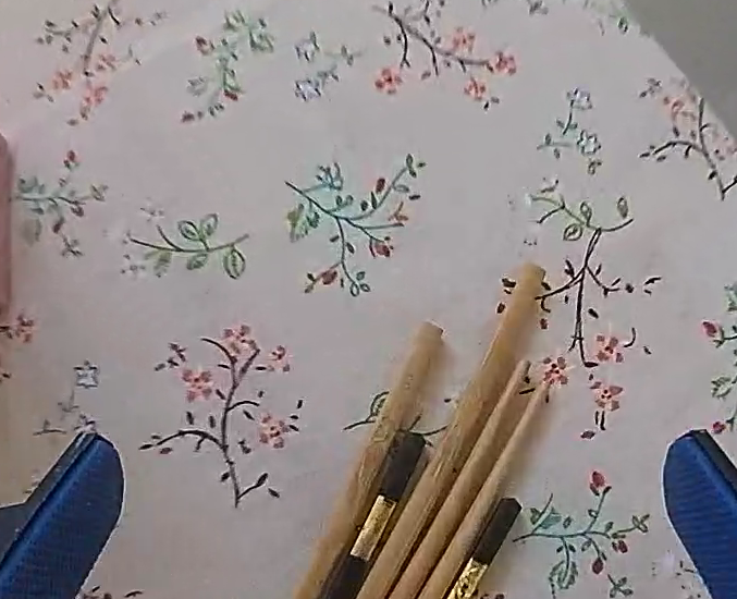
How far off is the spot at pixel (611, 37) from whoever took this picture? 9.6 inches
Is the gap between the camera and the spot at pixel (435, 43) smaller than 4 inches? no
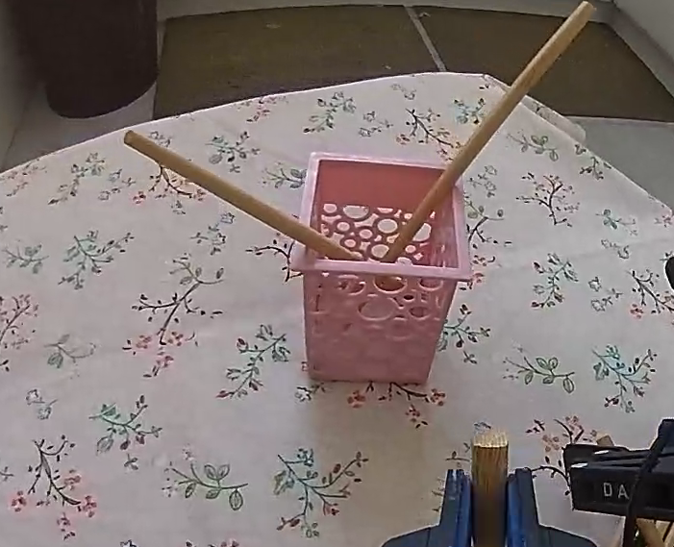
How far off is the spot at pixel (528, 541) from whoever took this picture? 3.4 inches
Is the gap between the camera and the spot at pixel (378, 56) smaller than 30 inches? no
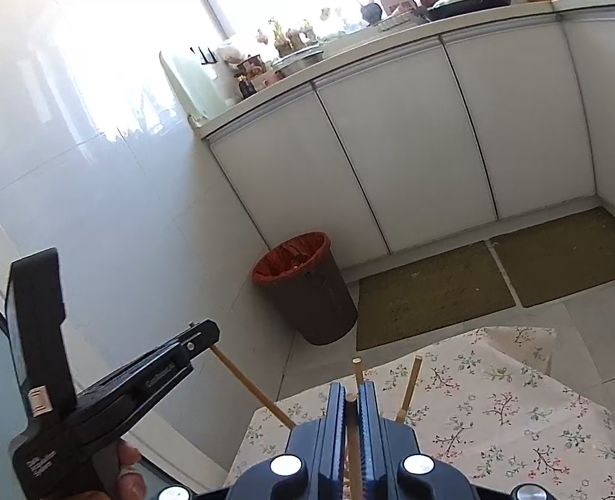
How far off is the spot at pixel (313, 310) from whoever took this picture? 42.7 inches
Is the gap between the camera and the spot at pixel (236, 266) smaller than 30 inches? no
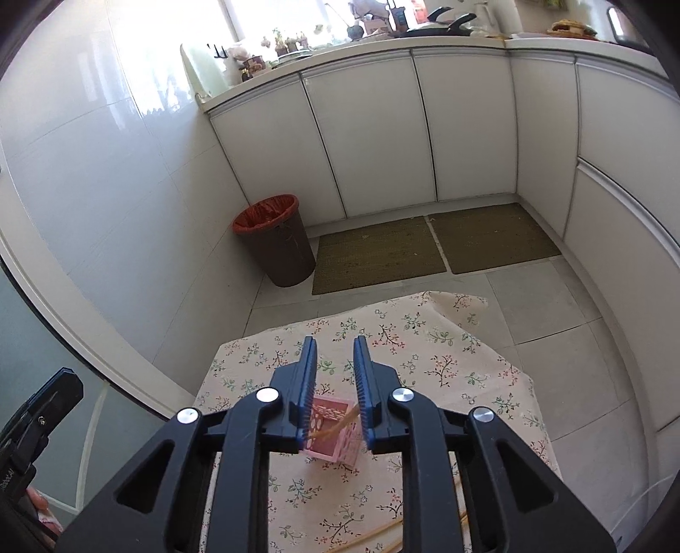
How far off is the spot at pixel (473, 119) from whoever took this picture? 29.8 inches
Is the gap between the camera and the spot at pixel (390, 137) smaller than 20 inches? no
